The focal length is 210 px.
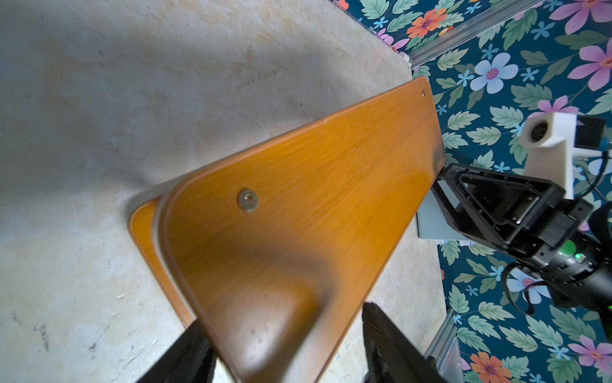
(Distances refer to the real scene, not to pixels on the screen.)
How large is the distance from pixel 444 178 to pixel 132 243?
0.289m

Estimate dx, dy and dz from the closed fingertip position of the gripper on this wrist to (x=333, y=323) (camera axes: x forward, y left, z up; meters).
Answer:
(0.003, -0.017, -0.005)

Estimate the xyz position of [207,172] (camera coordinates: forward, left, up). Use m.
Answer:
(0.068, 0.028, 0.006)

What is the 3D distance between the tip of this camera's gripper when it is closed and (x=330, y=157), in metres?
0.071

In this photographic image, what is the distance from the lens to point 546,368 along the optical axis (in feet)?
1.782

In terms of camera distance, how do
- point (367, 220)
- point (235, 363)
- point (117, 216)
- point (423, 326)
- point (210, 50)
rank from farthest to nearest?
point (423, 326) → point (210, 50) → point (117, 216) → point (367, 220) → point (235, 363)

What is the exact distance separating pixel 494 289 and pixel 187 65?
858 mm

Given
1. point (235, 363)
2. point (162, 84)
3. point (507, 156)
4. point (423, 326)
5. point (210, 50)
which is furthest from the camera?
point (507, 156)

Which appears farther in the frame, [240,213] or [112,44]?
[112,44]

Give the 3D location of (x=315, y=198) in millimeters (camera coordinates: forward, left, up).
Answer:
(98, -9, -2)

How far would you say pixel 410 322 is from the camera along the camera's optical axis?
478mm

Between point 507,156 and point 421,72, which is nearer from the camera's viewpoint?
point 507,156

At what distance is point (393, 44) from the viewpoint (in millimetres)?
605

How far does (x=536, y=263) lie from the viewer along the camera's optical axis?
6.87 inches

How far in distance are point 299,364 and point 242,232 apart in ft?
0.178

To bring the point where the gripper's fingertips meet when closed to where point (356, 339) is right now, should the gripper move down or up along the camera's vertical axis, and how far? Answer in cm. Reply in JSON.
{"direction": "down", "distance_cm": 17.1}

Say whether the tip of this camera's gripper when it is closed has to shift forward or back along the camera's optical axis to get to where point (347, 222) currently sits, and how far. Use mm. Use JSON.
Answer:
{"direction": "forward", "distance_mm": 18}

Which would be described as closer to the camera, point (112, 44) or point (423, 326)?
point (112, 44)

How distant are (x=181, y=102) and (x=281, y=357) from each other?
0.217 m

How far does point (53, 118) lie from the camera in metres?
0.150

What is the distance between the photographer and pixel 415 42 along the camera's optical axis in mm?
607

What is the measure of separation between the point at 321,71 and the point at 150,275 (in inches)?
13.88

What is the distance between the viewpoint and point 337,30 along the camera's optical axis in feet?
1.318

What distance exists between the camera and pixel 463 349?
0.668m

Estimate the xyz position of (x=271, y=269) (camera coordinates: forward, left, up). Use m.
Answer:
(0.078, 0.009, -0.026)

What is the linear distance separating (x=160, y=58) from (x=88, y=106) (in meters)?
0.074

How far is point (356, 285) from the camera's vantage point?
11.2 centimetres
